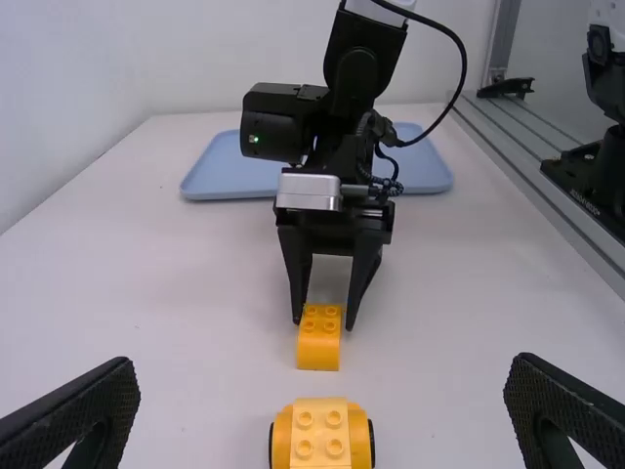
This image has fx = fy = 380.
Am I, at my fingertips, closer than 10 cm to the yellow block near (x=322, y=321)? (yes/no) no
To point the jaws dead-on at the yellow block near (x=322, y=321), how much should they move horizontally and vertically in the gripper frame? right 0.1 cm, down 11.8 cm
